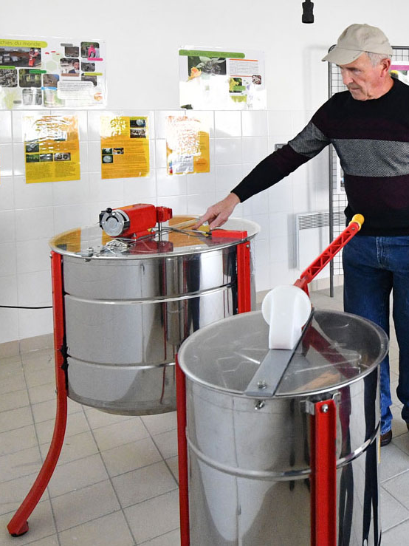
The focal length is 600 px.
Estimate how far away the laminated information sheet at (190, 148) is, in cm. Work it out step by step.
Edges: (186, 114), (186, 175)
Physical size ~ 35.8 cm
Apparent size = 175 - 114 = 61 px
Depth = focal length * physical size / apparent size = 600 * 35.8 / 61 = 352.1 cm
